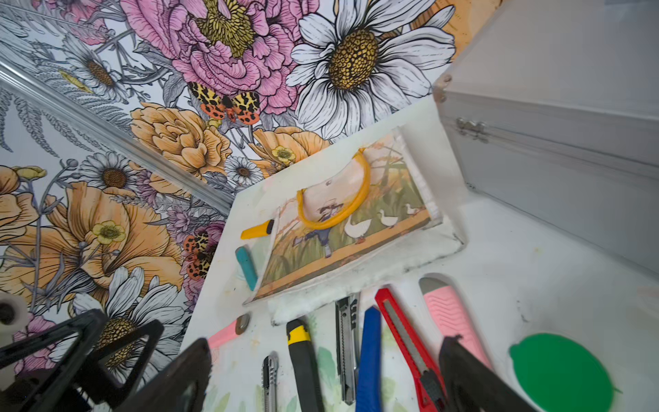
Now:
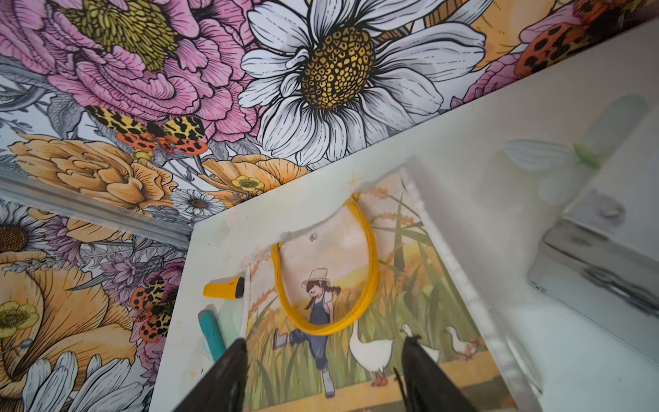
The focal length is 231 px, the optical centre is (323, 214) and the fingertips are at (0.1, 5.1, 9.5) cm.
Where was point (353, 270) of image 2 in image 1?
[353, 192]
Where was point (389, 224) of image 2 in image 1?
[381, 164]
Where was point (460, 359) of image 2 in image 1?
[409, 217]
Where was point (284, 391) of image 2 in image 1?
[297, 264]
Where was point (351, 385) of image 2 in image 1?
[342, 247]
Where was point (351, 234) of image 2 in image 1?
[355, 175]
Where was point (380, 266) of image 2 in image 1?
[371, 187]
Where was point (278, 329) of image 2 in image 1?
[297, 236]
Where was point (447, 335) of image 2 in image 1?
[404, 208]
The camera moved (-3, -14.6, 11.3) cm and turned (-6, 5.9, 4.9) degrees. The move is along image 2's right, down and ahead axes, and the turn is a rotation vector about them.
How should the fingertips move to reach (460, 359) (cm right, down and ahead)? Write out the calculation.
Same point in image 1: (409, 217)
Lens distortion: small
Without the rotation = (409, 217) rotated by (6, -5.9, -4.9) degrees = (382, 187)
Shift in y = 187 − 359 = -172 px
Pixels from centre = 187 − 214 = -27 px
Depth = (focal length × move down − pixels from centre × move ahead) ÷ shift = (231 × (-14.6) − (-27) × 11.3) ÷ (-172) = (-3372.6 − (-305.1)) ÷ (-172) = -3067.5 ÷ (-172) = 17.8 cm
Right of the camera ≈ 10.6 cm
Down from the camera ≈ 10.4 cm
From the fingertips = (right, down, depth) − fingertips = (10.6, 10.4, 17.8) − (0.1, 5.1, 9.5) = (10.5, 5.3, 8.3) cm
Would the fingertips close on that exact spot? no
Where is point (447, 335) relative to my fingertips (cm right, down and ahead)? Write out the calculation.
Same point in image 1: (404, 208)
Lens distortion: small
Without the rotation = (404, 208) rotated by (6, -5.9, -4.9) degrees = (377, 178)
Shift in y = 178 − 335 = -157 px
Pixels from centre = 178 − 214 = -36 px
Depth = (focal length × move down − pixels from centre × move ahead) ÷ shift = (231 × (-14.6) − (-36) × 11.3) ÷ (-157) = (-3372.6 − (-406.8)) ÷ (-157) = -2965.8 ÷ (-157) = 18.9 cm
Right of the camera ≈ 10.2 cm
Down from the camera ≈ 9.3 cm
From the fingertips = (right, down, depth) − fingertips = (10.2, 9.3, 18.9) − (0.1, 5.1, 9.5) = (10.1, 4.2, 9.4) cm
Would the fingertips close on that exact spot? no
